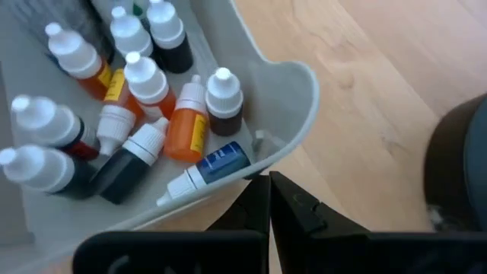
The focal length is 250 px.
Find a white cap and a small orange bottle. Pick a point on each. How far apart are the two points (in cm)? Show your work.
White cap: at (117, 117), depth ~ 13.1 cm
Small orange bottle: at (186, 129), depth ~ 12.5 cm
Difference in the image plane ~ 3.9 cm
Depth difference = 13.1 - 12.5 = 0.6 cm
Total distance = sqrt(difference in the image plane**2 + depth difference**2) = sqrt(3.9**2 + 0.6**2) = 3.9 cm
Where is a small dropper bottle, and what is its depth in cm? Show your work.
Pixel: (168, 33)
Edges: (154, 40), (184, 30)
Size in pixels = sqrt((184 - 154)**2 + (40 - 30)**2) = 32 px
Actual size ~ 1.7 cm
Distance from the camera = focal length * actual size / size in pixels = 250 * 1.7 / 32 = 13.3 cm
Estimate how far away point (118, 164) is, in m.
0.119
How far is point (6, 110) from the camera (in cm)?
14.2
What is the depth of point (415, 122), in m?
0.164
